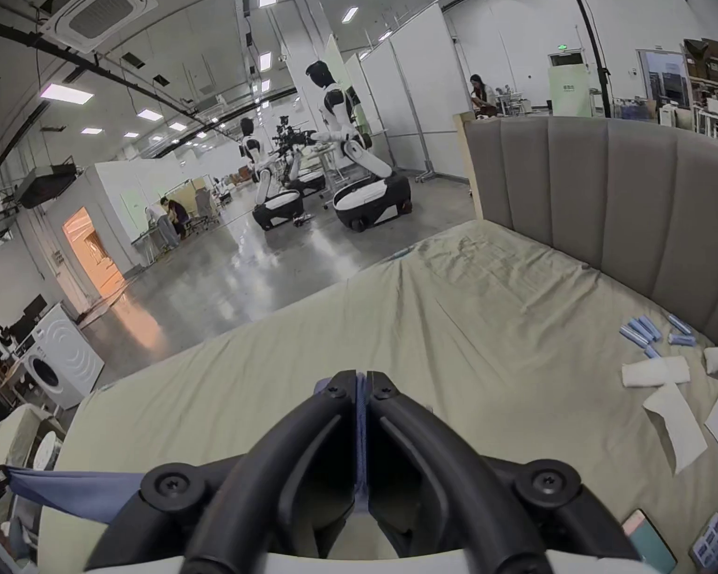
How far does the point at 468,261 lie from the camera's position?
713 mm

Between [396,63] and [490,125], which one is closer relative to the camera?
[490,125]

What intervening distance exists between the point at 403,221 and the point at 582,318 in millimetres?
1986

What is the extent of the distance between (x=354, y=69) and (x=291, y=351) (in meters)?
4.362

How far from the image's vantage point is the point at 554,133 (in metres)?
0.427

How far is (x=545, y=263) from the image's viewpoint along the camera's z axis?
573mm

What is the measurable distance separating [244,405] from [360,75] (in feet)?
14.360

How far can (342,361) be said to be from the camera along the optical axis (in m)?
0.581

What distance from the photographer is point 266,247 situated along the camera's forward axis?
307.8 cm

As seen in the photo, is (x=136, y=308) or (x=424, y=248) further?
(x=136, y=308)

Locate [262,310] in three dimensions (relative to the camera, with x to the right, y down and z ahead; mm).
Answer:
(-710, 184, 1882)

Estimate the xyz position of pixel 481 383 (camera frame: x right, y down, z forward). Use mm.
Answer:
(212, 171, 416)

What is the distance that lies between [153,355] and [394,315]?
2.335 m

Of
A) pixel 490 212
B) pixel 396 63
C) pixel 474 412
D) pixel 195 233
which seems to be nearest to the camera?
pixel 474 412

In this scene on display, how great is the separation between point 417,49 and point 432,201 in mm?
1606

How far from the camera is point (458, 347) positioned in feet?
1.639

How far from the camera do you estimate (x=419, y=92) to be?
2329 mm

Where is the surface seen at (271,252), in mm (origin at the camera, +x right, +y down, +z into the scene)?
(-969, -367, 2821)

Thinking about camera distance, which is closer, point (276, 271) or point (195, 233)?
point (276, 271)

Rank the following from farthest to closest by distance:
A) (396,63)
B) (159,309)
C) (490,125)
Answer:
1. (159,309)
2. (396,63)
3. (490,125)

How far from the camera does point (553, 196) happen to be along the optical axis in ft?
1.727

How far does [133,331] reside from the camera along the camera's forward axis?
249.0 centimetres

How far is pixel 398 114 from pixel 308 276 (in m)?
2.511
